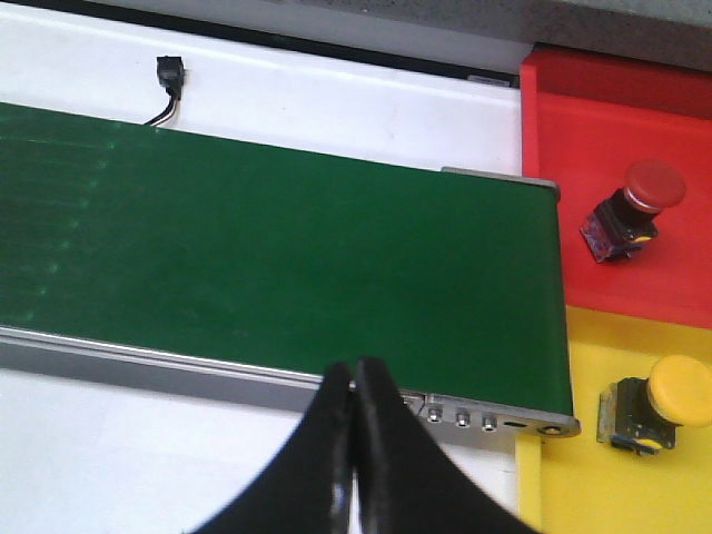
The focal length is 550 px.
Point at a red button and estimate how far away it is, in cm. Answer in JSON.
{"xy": [634, 205], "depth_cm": 36.2}
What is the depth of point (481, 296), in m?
0.31
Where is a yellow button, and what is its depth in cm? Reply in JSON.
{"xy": [662, 404], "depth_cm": 28.2}
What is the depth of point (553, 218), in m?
0.34
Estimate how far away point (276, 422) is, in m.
0.34
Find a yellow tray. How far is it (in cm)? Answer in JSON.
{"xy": [601, 490], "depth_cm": 32.7}
